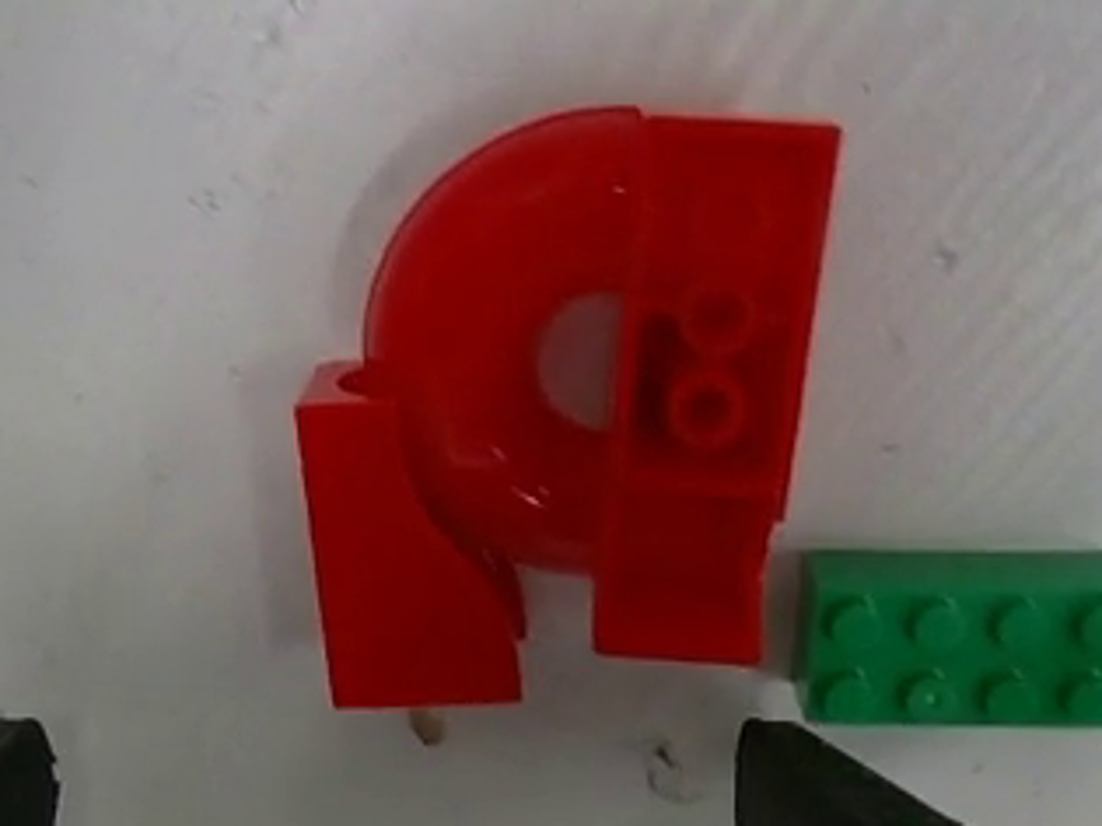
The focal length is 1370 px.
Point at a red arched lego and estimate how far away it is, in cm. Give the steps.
Location: (571, 421)
Endpoints: (307, 392), (798, 434)
Apparent size = √((798 - 307)² + (434 - 392)²) = 493 px
Physical size ≈ 4.5 cm
Depth = focal length × physical size / apparent size = 1370 × 4.5 / 493 = 12.5 cm
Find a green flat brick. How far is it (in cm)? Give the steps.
Location: (970, 638)
Endpoints: (970, 551), (970, 726)
Apparent size = 726 - 551 = 175 px
Physical size ≈ 1.8 cm
Depth = focal length × physical size / apparent size = 1370 × 1.8 / 175 = 14.1 cm
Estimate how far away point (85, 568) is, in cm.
15.0
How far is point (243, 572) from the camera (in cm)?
14.8
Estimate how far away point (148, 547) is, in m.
0.148
